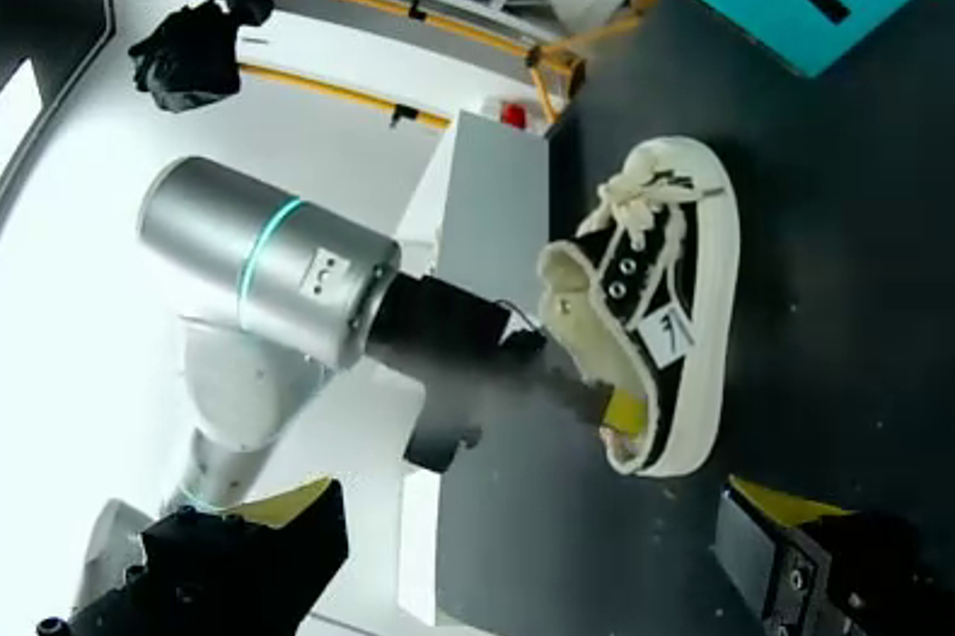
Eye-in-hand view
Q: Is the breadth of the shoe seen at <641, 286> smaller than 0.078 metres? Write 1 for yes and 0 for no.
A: 0
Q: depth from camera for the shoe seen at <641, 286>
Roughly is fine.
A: About 0.32 metres.
